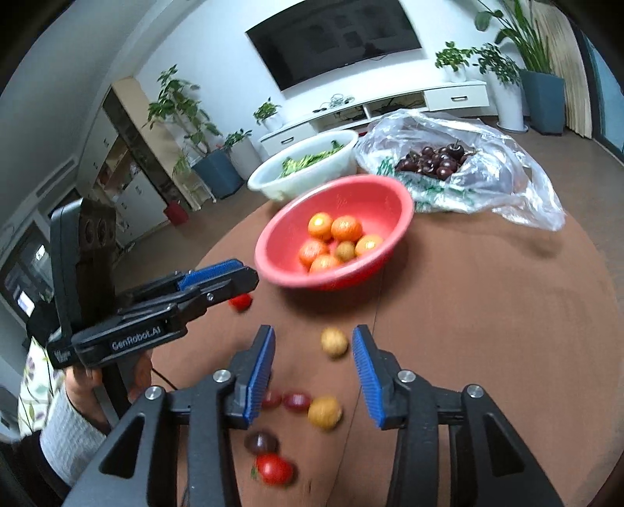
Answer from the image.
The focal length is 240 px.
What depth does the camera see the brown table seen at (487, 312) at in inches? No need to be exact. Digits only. 7
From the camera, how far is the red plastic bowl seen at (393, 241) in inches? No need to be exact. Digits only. 8
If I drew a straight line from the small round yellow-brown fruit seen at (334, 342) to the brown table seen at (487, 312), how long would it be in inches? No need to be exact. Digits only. 6
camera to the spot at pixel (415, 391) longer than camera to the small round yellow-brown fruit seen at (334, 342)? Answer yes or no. no
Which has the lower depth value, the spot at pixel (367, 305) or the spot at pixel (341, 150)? spot at pixel (367, 305)
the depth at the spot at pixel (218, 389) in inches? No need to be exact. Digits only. 3
